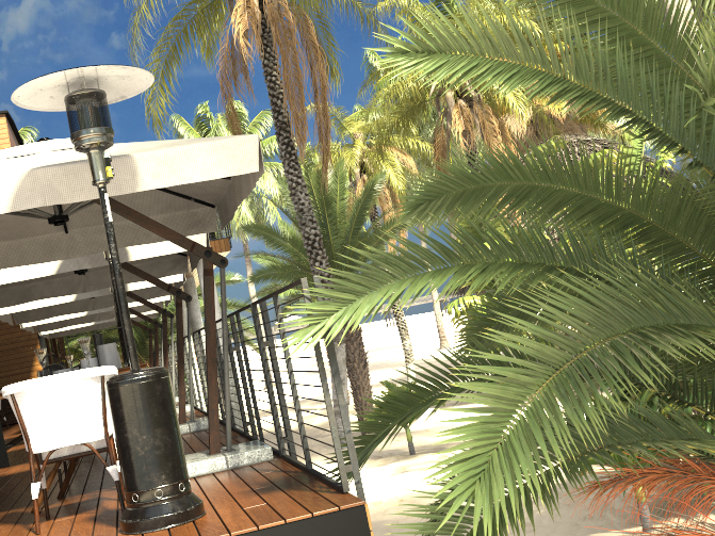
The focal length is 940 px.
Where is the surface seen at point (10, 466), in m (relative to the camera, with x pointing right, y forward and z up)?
(-3.52, 9.41, -2.01)

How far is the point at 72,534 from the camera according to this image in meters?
4.59

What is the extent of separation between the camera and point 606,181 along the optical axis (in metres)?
5.02

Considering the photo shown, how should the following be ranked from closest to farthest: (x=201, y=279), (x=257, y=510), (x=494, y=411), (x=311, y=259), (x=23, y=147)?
(x=494, y=411) < (x=257, y=510) < (x=23, y=147) < (x=311, y=259) < (x=201, y=279)

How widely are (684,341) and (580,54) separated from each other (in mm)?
1386

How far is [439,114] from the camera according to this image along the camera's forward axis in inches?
883

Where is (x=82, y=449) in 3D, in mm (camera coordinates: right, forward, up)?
(-1587, 5381, -1047)

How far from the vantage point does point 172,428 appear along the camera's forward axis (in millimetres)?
4391

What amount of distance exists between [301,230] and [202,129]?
110 feet

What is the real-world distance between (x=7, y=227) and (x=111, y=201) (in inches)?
49.0

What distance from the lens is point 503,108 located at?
2967 centimetres

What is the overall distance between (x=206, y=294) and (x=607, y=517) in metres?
6.29

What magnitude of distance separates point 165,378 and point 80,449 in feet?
4.23

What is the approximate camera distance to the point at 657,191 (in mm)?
4856

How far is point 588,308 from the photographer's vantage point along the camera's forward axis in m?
3.20

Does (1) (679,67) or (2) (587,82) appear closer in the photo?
(2) (587,82)

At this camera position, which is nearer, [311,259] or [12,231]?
[12,231]

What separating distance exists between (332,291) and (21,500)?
3.35 metres

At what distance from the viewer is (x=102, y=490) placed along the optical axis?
19.8 feet

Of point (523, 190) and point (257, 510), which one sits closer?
point (257, 510)

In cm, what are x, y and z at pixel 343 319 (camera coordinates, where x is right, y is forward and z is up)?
(-6, 420, -23)

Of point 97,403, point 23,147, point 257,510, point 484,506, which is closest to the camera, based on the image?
point 484,506

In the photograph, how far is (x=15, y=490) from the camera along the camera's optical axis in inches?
278
